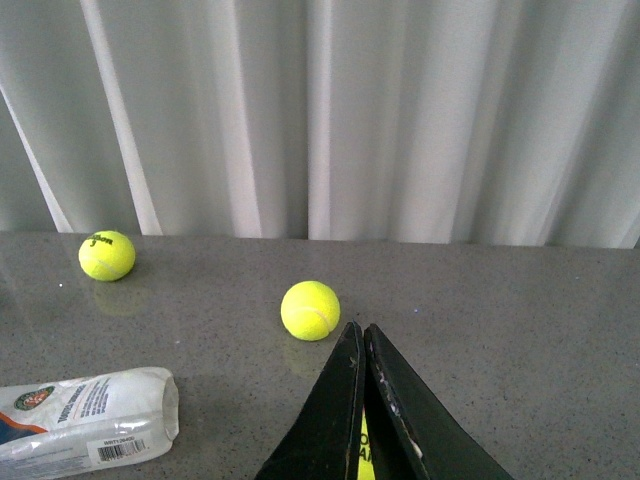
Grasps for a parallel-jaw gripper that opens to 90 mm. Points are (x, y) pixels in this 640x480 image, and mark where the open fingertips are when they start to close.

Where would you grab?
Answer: [[275, 306], [348, 318]]

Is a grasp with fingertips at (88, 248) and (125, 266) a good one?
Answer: Yes

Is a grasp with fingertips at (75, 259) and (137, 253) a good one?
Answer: Yes

